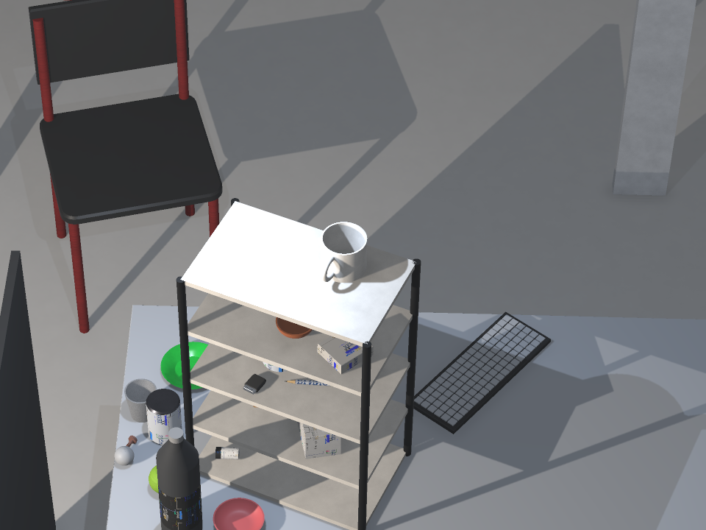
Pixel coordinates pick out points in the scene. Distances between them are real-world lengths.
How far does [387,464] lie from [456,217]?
6.145 feet

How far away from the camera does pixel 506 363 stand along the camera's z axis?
5215 millimetres

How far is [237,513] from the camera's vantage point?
16.170 feet

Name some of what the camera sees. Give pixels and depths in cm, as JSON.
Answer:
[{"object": "bottle", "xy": [179, 483], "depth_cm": 473.3}, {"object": "keyboard", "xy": [479, 372], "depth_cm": 519.4}]

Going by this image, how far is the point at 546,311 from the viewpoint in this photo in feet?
21.440

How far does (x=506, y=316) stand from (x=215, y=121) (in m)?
1.985

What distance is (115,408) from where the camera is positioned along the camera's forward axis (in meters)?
6.267

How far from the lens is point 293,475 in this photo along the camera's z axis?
4992 millimetres

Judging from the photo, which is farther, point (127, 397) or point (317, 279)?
point (127, 397)

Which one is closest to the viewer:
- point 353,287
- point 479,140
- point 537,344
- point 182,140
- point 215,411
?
point 353,287

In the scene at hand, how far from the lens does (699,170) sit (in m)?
6.938

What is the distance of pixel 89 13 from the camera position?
6.152 meters

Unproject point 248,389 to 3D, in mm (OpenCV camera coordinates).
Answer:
(-214, 255, 4757)

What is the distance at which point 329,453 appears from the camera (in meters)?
4.833

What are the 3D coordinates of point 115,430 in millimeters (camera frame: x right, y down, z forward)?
(-639, 443, 6213)

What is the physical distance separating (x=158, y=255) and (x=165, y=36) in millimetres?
709

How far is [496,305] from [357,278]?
200.9 cm

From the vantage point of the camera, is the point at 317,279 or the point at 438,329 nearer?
the point at 317,279
